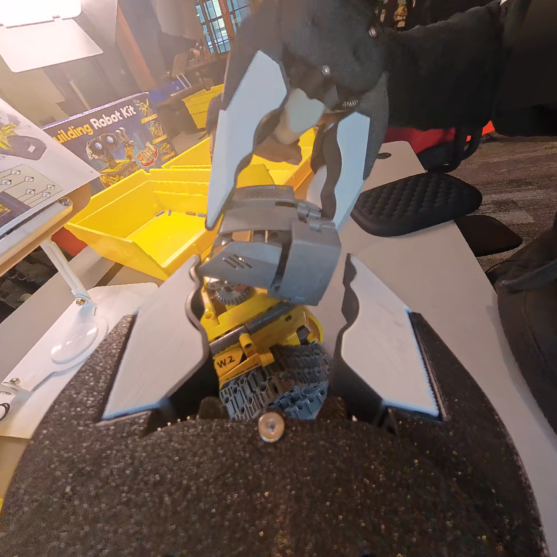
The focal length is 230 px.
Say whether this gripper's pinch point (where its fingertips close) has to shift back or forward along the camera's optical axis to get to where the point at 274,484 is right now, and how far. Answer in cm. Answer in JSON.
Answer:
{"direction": "back", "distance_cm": 10.9}

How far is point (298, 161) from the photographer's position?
218 millimetres

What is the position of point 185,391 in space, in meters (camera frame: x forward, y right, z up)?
(0.064, -0.026, -0.031)

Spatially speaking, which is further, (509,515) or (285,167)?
(285,167)

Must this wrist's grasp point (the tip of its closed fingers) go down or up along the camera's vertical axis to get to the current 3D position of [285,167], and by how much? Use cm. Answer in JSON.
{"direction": "up", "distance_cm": 26.9}

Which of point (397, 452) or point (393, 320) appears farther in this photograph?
point (393, 320)

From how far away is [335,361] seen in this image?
7.9 centimetres

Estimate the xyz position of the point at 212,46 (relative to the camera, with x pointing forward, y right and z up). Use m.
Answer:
(2.923, -0.829, 2.905)

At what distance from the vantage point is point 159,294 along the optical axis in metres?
0.10

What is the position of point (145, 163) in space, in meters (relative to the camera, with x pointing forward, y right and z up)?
(0.602, -0.343, 0.296)

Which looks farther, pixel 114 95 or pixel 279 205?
pixel 114 95

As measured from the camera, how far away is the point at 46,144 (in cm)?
29.0

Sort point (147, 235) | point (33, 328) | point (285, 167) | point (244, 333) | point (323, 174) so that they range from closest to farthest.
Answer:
point (244, 333), point (323, 174), point (33, 328), point (147, 235), point (285, 167)

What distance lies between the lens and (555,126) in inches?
9.99

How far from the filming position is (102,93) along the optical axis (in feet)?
1.72

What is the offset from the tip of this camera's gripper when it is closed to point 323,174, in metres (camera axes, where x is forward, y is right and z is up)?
(0.028, 0.034, 0.066)

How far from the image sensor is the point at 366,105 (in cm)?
15.3

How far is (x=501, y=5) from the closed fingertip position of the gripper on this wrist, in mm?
352

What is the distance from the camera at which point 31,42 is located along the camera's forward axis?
456mm

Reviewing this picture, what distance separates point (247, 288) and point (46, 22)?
0.75m

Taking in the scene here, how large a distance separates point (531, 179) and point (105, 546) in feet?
7.40

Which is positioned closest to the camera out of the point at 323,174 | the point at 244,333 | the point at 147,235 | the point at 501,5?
the point at 244,333

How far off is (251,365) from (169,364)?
0.254 ft

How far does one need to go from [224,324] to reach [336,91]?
163 millimetres

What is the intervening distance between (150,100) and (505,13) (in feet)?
2.16

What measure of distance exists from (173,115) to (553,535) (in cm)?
113.5

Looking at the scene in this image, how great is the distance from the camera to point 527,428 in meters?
0.17
